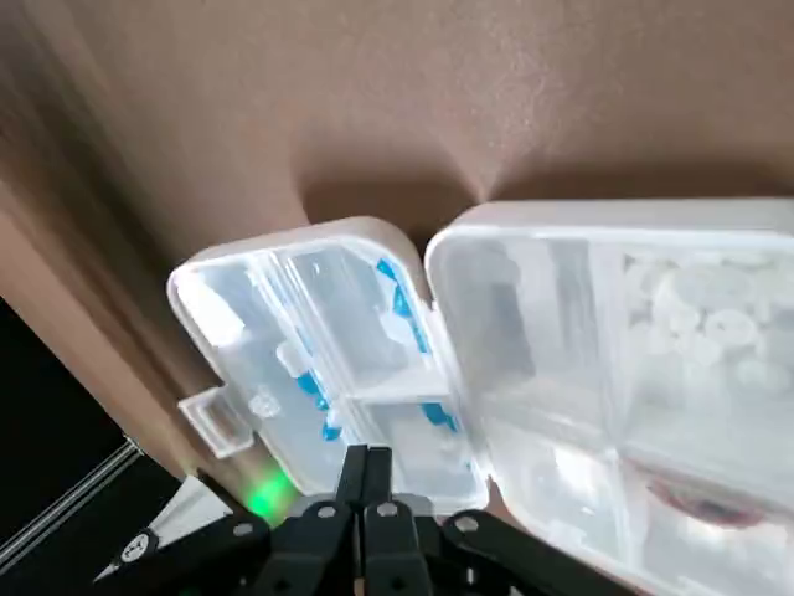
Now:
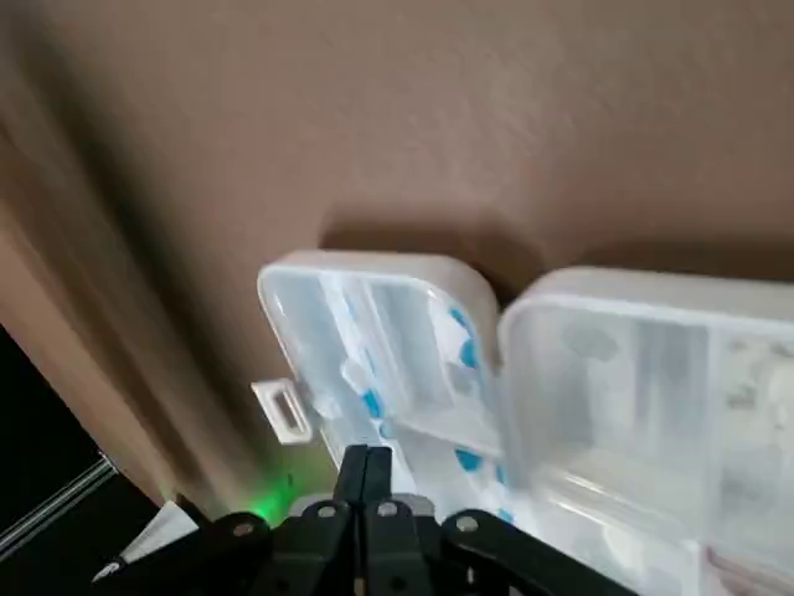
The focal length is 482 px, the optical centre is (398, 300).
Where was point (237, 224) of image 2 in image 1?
[209, 194]
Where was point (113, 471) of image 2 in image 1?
[139, 452]
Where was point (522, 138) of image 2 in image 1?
[436, 83]
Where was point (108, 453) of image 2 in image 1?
[132, 436]
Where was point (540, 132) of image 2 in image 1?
[450, 76]
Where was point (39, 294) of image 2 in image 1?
[48, 284]
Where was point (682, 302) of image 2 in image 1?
[571, 222]
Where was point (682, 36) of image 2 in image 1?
out of view
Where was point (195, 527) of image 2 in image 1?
[216, 499]
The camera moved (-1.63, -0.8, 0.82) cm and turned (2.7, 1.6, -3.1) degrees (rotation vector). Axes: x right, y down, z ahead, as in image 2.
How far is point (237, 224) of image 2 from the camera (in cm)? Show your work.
Match in image 1: (209, 194)
Lens distortion: small
Corrected for the turn = (209, 194) rotated by (-2.7, -1.6, 3.1) degrees = (201, 206)
Parallax in x = 201 - 237 = -36 px
Pixels from centre = 201 - 398 = -197 px
Depth = (focal length * move right - pixels from centre * move ahead) / parallax = (482 * (-1.63) - (-197) * 0.82) / (-36) = (-785.66 - (-161.54)) / (-36) = -624.12 / (-36) = 17.3 cm
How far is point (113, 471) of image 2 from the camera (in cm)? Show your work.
Match in image 1: (139, 452)
Lens distortion: small
Corrected for the turn = (139, 452) rotated by (-2.7, -1.6, 3.1) degrees = (108, 465)
Parallax in y = 465 - 471 = -6 px, too small to triangulate
Depth by eye ≈ 116.6 cm
